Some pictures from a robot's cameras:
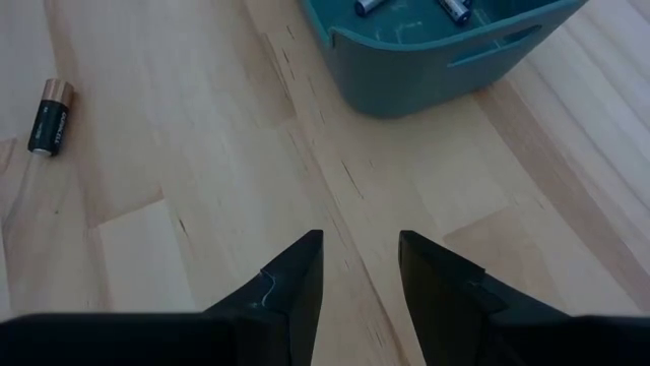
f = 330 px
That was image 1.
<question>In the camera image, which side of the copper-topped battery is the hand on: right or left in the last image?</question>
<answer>right</answer>
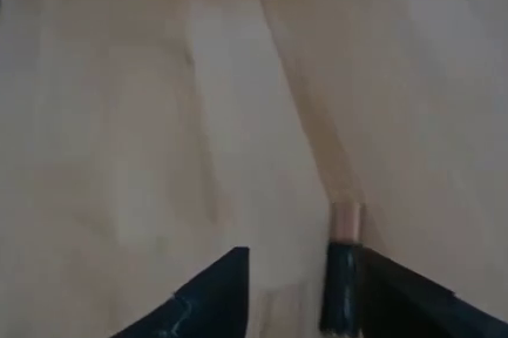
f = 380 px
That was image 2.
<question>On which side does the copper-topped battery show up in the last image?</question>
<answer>right</answer>
